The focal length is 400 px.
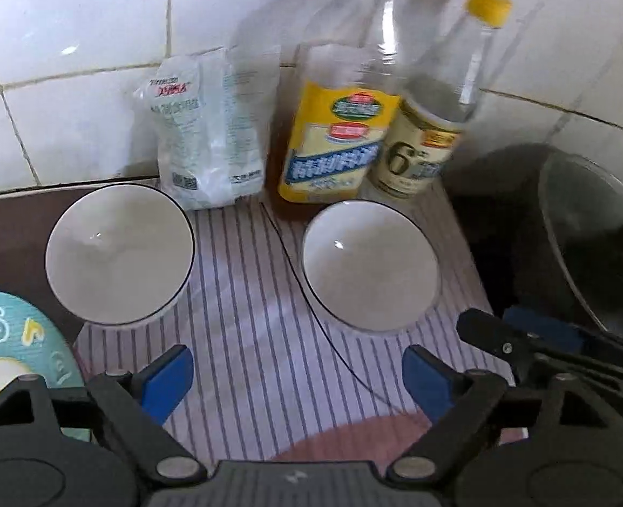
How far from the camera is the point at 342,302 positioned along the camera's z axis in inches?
12.00

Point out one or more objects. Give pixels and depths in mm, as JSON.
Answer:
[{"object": "striped mat", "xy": [256, 356], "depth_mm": 316}, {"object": "white bag", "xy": [208, 133], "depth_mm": 298}]

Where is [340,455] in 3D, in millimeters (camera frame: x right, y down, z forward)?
(25, 159, 291)

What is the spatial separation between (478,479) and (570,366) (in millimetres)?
159

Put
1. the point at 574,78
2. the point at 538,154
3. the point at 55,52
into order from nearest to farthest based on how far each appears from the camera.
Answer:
the point at 55,52
the point at 574,78
the point at 538,154

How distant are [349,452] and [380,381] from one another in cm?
6.7

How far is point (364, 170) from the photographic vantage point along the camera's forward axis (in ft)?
1.110

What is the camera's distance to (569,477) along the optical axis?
0.050 meters

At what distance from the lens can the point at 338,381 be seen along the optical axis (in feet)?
1.057

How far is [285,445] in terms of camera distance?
0.287 meters

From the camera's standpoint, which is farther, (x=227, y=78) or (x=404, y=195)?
(x=404, y=195)

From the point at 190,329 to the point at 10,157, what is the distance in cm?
23.6

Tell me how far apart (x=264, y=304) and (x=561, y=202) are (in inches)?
12.41

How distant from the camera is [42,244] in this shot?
314 mm

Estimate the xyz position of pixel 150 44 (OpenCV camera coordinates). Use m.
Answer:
(-0.114, -0.151, 0.246)

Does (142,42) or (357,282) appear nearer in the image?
(142,42)

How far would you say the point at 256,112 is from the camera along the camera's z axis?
30.8 cm

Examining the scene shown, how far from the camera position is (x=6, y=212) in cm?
31.9
